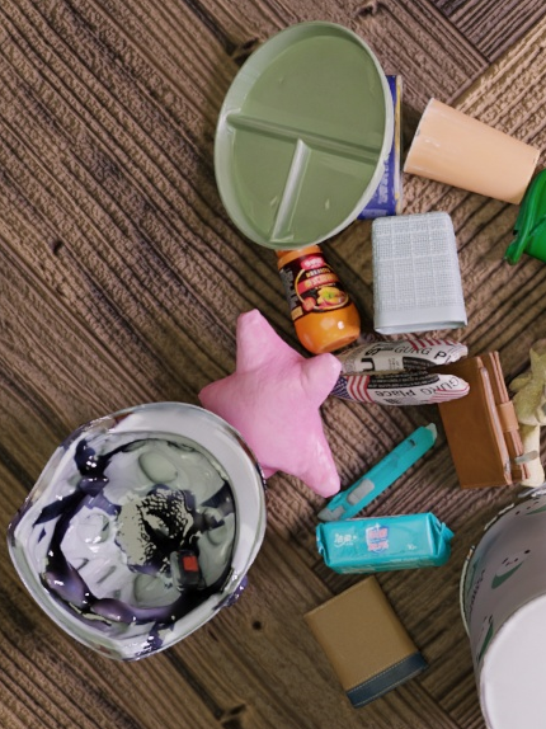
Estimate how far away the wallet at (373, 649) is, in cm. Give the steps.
Opposite edges: (335, 595), (391, 690)
Real span ≈ 11.5 cm
Apparent span = sqrt((391 - 335)^2 + (690 - 595)^2) = 110 px
Focal length ≈ 1170 px
Distance = focal length * real span / apparent span = 1170 * 11.5 / 110 = 122.3 cm
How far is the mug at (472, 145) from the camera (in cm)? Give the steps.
Opposite edges: (415, 132), (532, 177)
Real span ≈ 12.6 cm
Apparent span = sqrt((532 - 415)^2 + (177 - 132)^2) = 125 px
Distance = focal length * real span / apparent span = 1170 * 12.6 / 125 = 117.9 cm
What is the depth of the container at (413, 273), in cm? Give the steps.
Opposite edges: (419, 213), (419, 332)
Real span ≈ 11.9 cm
Apparent span = 332 - 213 = 119 px
Distance = focal length * real span / apparent span = 1170 * 11.9 / 119 = 117.0 cm
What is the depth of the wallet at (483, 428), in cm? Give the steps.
Opposite edges: (465, 357), (497, 487)
Real span ≈ 13.3 cm
Apparent span = sqrt((497 - 465)^2 + (487 - 357)^2) = 134 px
Distance = focal length * real span / apparent span = 1170 * 13.3 / 134 = 116.1 cm
